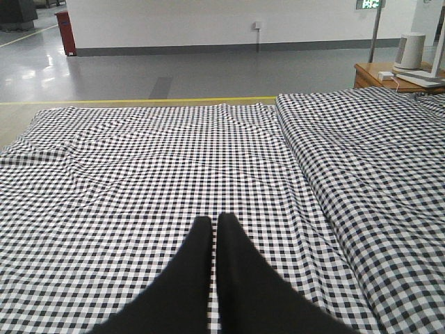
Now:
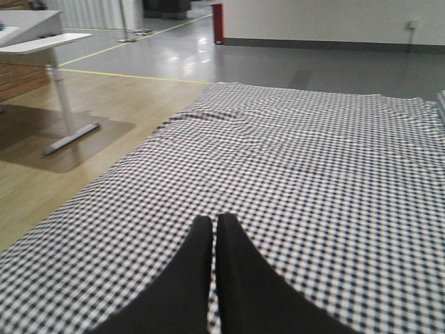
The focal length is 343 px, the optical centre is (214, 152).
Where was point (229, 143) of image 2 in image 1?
[52, 194]
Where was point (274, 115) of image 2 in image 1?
[115, 143]
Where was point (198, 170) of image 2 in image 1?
[1, 247]
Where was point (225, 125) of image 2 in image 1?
[49, 168]
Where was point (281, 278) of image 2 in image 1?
on the gripper
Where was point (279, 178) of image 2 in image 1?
[109, 235]
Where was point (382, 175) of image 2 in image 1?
[226, 203]
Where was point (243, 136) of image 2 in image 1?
[71, 181]
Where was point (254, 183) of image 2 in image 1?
[74, 251]
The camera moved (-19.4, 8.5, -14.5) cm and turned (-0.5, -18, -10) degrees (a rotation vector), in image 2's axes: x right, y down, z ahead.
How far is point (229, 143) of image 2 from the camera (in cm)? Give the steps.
In image 1: (52, 194)
Lens distortion: small
Corrected for the turn = (52, 194) rotated by (0.5, 18, 10) degrees = (166, 170)
Shift in x = 166 − 229 = -63 px
Pixels from centre = 166 − 214 = -48 px
Depth = (focal length × move right − pixels from centre × move ahead) / shift = (343 × (-19.4) − (-48) × (-14.5)) / (-63) = (-6654.2 − 696) / (-63) = -7350.2 / (-63) = 116.7 cm
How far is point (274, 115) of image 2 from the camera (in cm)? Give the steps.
In image 1: (115, 143)
Lens distortion: small
Corrected for the turn = (115, 143) rotated by (0.5, 18, 10) degrees = (228, 133)
Shift in x = 228 − 274 = -46 px
Pixels from centre = 228 − 214 = 14 px
Depth = (focal length × move right − pixels from centre × move ahead) / shift = (343 × (-19.4) − 14 × (-14.5)) / (-46) = (-6654.2 − (-203)) / (-46) = -6451.2 / (-46) = 140.2 cm
